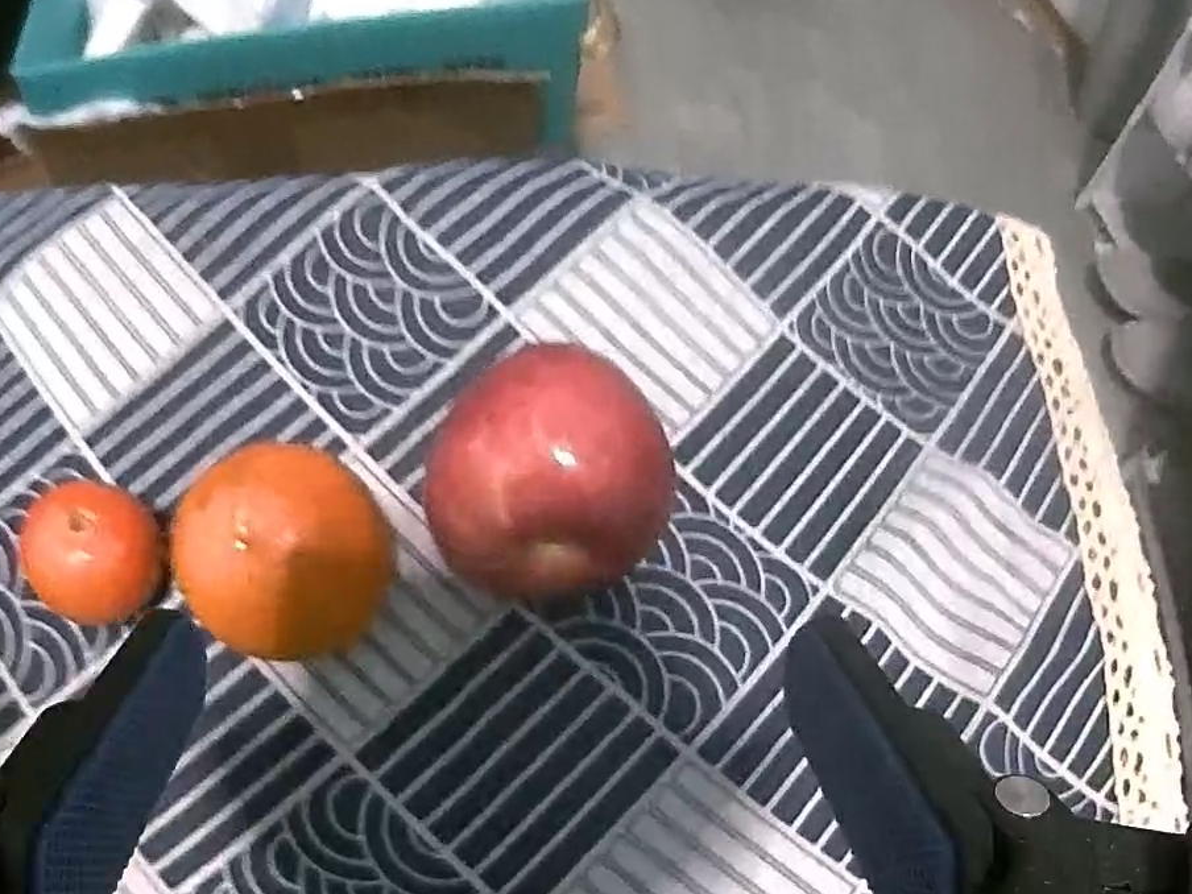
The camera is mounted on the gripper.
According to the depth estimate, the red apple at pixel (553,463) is 8 inches from the camera.
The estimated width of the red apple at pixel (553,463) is 3 inches.
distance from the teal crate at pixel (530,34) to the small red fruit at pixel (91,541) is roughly 14 inches
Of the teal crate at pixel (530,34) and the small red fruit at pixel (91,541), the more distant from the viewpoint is the teal crate.
